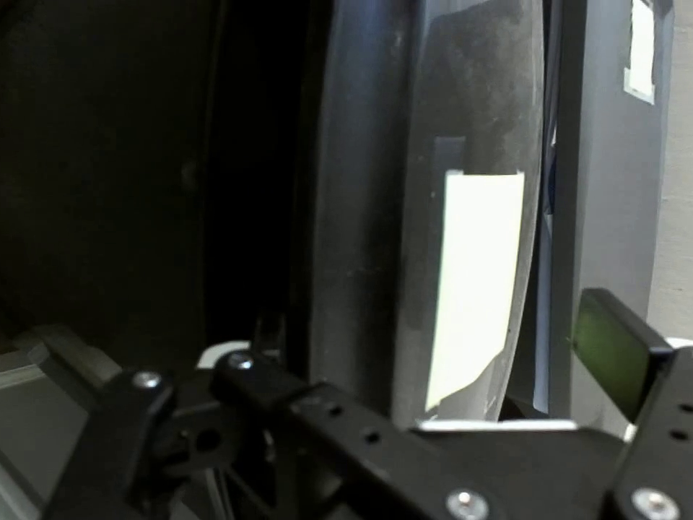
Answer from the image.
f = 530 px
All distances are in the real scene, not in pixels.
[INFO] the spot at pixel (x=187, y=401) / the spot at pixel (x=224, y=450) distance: 1.5 cm.
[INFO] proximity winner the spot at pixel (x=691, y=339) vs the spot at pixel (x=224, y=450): The spot at pixel (x=224, y=450).
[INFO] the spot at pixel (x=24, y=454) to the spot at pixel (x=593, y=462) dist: 49.6 cm.
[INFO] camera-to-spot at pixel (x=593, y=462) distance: 8.9 cm.
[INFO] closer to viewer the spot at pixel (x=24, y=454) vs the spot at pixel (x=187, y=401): The spot at pixel (x=187, y=401).
